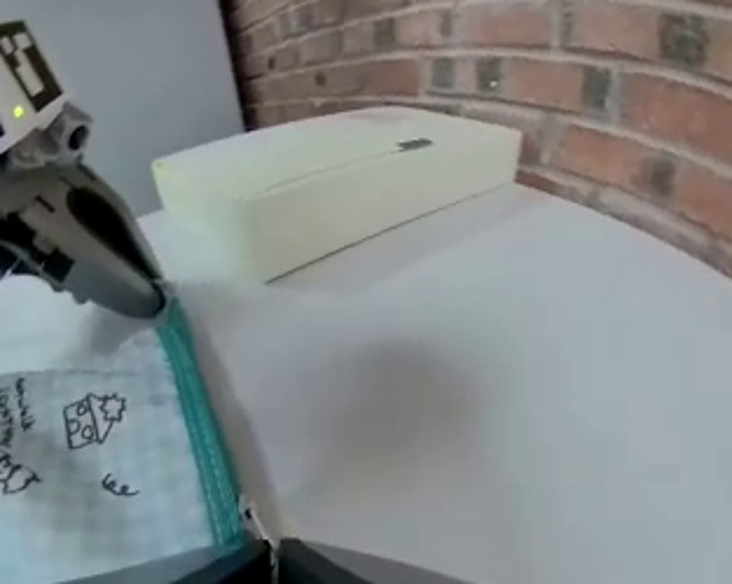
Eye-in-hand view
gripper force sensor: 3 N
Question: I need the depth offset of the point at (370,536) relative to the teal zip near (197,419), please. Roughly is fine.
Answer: -2 cm

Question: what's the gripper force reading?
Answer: 3 N

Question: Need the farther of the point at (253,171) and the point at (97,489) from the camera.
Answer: the point at (253,171)

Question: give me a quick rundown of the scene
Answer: A robot gripper is at the corner of a checked pouch with teal edging on a white table. A long pale box sits further back, near a brick wall. The rest of the visible tabletop is mostly clear.

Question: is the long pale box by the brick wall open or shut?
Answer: It looks shut.

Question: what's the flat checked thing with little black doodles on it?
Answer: It looks like a fabric zip pouch.

